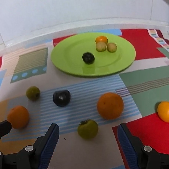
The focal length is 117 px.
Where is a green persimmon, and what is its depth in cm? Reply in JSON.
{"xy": [88, 129], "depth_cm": 14.7}
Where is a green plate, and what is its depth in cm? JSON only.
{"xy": [67, 54], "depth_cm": 29.3}
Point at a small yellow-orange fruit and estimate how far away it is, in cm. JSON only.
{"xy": [167, 111], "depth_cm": 15.0}
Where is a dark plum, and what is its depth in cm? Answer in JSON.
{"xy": [61, 97], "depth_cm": 18.5}
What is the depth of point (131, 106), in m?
0.19
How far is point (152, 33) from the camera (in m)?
0.37
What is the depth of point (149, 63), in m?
0.26
